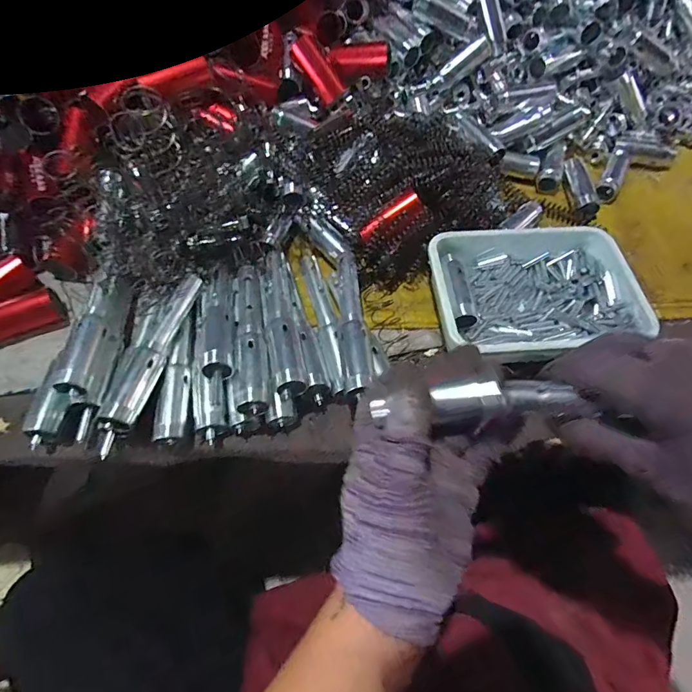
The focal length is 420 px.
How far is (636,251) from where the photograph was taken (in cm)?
43.2

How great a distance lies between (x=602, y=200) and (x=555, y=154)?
75 mm

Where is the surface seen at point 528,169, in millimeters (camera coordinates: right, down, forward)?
(203, -197, 471)

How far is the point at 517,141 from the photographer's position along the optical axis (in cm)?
47.6

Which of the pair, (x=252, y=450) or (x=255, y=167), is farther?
(x=255, y=167)

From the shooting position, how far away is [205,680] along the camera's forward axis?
369 mm

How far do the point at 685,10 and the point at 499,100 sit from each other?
0.28 meters

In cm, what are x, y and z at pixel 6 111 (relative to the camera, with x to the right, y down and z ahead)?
(-30.3, -21.0, 37.7)

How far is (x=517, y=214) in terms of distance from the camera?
1.416 feet

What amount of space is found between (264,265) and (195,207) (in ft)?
0.30

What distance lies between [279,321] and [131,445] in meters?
0.15

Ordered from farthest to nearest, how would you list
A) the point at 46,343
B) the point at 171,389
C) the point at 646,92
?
1. the point at 646,92
2. the point at 46,343
3. the point at 171,389

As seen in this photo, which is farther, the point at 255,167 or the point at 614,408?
the point at 255,167

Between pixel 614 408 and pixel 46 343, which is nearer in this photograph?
pixel 614 408

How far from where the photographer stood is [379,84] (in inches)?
18.35

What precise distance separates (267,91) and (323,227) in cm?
14.0

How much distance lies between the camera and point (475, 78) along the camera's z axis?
49.1 centimetres

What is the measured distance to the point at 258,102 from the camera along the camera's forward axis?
0.41 m

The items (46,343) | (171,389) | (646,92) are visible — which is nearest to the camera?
(171,389)

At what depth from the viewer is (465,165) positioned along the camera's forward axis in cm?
42.6

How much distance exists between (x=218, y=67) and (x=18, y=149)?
201 millimetres

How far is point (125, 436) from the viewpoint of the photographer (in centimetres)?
32.6

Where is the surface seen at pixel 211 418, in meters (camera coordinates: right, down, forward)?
(-0.102, 0.055, 0.322)
